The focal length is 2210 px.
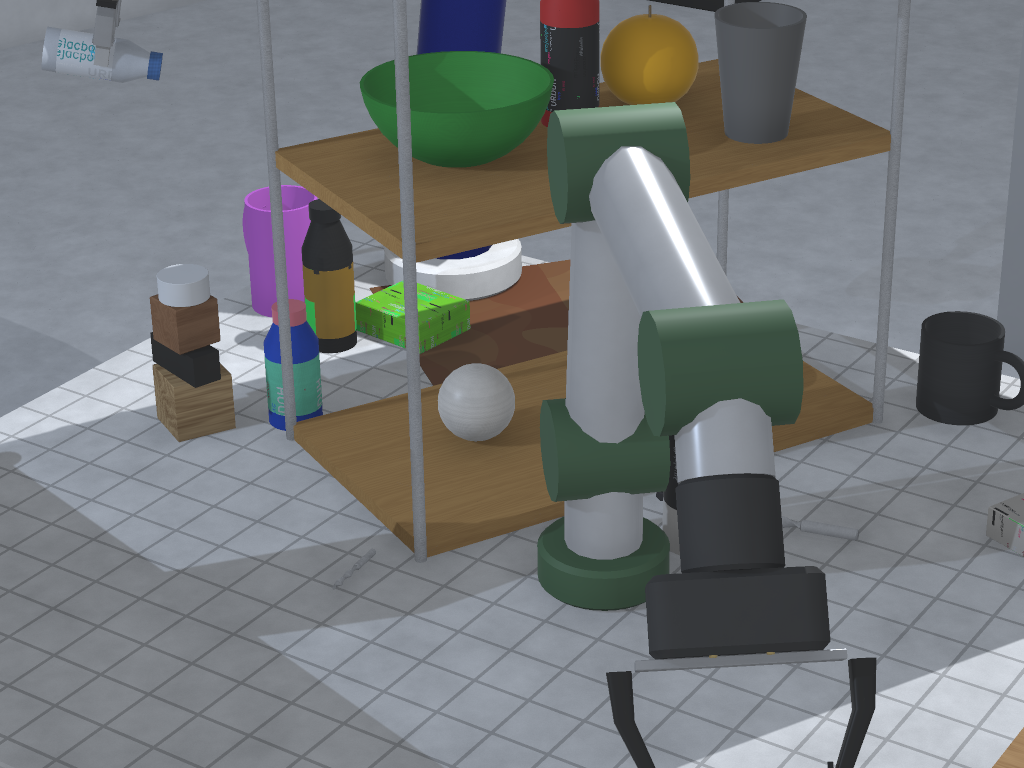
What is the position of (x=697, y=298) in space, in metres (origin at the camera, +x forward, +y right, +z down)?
(1.361, 0.114, -0.053)

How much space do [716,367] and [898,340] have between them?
234.7cm

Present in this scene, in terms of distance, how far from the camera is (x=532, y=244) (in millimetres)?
3992

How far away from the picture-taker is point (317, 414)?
1962 millimetres

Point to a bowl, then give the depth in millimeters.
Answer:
(461, 92), 1855 millimeters

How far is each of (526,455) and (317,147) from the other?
1.030 feet

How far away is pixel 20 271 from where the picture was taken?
391.6 cm

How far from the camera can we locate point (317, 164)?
1.791m

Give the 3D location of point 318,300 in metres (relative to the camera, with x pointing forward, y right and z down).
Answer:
(2.076, -0.182, -0.079)

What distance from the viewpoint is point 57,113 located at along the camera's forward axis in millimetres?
4672

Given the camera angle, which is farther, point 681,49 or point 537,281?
point 537,281

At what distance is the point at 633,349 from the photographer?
1591mm

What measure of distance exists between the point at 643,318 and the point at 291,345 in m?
0.609

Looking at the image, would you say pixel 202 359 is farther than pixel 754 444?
Yes

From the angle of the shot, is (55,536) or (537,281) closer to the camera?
(55,536)

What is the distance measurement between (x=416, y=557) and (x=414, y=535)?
2.0 cm

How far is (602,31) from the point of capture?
513.0 centimetres

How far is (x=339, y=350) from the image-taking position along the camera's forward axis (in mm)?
2099
